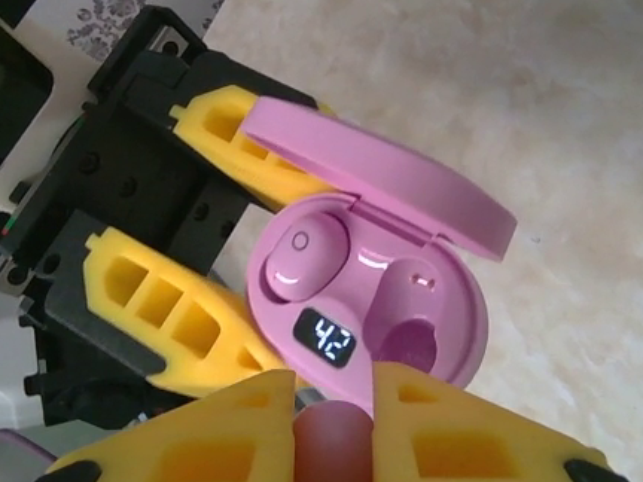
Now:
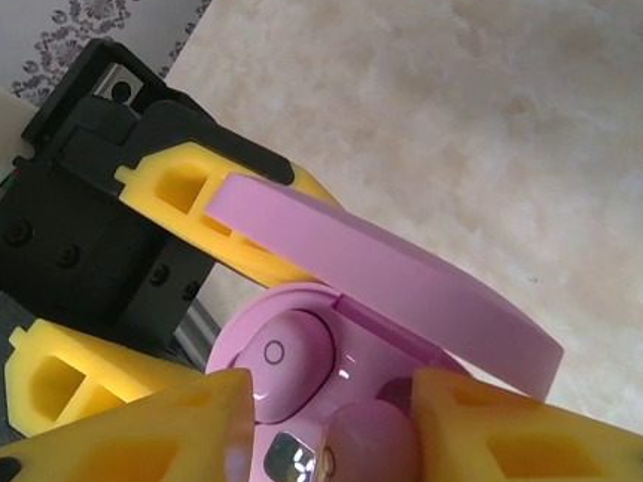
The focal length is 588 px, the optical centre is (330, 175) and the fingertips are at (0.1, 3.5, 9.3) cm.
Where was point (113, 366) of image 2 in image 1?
[171, 264]
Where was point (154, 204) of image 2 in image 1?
[202, 135]
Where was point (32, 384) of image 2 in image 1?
[105, 278]
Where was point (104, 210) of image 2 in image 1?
[155, 155]
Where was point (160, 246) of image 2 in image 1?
[200, 187]
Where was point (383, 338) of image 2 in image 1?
[389, 231]
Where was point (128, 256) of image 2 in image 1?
[174, 196]
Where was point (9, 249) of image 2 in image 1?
[82, 176]
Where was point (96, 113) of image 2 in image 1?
[152, 63]
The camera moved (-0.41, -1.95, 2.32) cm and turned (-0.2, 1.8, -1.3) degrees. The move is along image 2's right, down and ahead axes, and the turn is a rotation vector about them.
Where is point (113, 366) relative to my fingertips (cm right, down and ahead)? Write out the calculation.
Match in image 1: (171, 264)
Lens distortion: small
With the camera's turn undone = (171, 264) rotated by (0.2, -1.8, 1.3) degrees = (149, 259)
Disparity in y = 259 − 366 = -107 px
Pixels from centre = 259 − 175 = 84 px
Depth = (focal length × move down − pixels from centre × move ahead) / disparity = (588 × (-1.95) − 84 × 2.32) / (-107) = (-1146.6 − 194.88) / (-107) = -1341.48 / (-107) = 12.5 cm
Right of the camera = (x − centre x) × depth / focal length = (113 − 330) × 12.5 / 588 = -4.6 cm
Down from the camera = (y − centre y) × depth / focal length = (366 − 175) × 12.5 / 588 = 4.1 cm
From the fingertips = (right, down, depth) − fingertips = (-4.6, 4.1, 12.5) − (0.1, 3.5, 9.3) = (-4.7, 0.6, 3.2) cm
Would closing now pinch that exact spot? no
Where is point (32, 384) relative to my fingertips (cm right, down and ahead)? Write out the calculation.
Match in image 1: (105, 278)
Lens distortion: small
With the camera's turn undone = (105, 278) rotated by (0.2, -1.8, 1.3) degrees = (81, 272)
Disparity in y = 272 − 384 = -112 px
Pixels from centre = 272 − 175 = 97 px
Depth = (focal length × move down − pixels from centre × move ahead) / disparity = (588 × (-1.95) − 97 × 2.32) / (-112) = (-1146.6 − 225.04) / (-112) = -1371.64 / (-112) = 12.2 cm
Right of the camera = (x − centre x) × depth / focal length = (32 − 330) × 12.2 / 588 = -6.2 cm
Down from the camera = (y − centre y) × depth / focal length = (384 − 175) × 12.2 / 588 = 4.3 cm
From the fingertips = (right, down, depth) − fingertips = (-6.2, 4.3, 12.2) − (0.1, 3.5, 9.3) = (-6.3, 0.8, 2.9) cm
Would closing now pinch that exact spot? no
